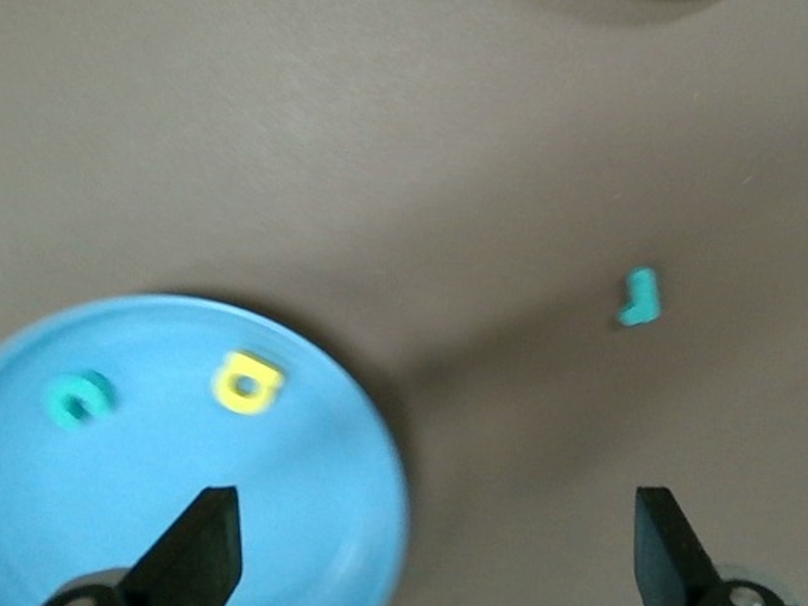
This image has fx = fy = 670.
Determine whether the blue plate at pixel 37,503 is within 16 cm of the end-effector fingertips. No
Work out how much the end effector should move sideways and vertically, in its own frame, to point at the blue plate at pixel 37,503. Left: 18.7 cm and down: 6.2 cm
